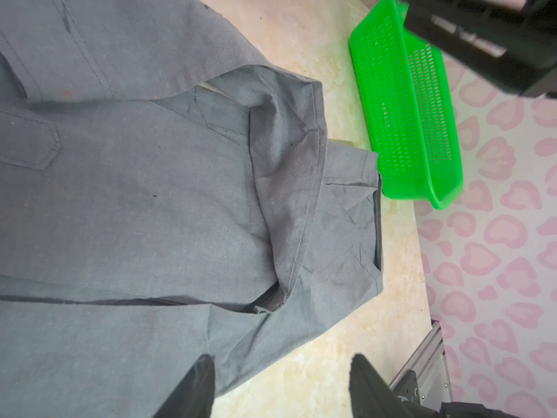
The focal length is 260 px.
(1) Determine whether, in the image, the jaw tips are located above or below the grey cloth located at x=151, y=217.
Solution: below
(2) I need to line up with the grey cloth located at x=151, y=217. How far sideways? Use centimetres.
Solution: 9.8 to the left
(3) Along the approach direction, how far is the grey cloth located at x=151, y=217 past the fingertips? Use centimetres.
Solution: 12.0
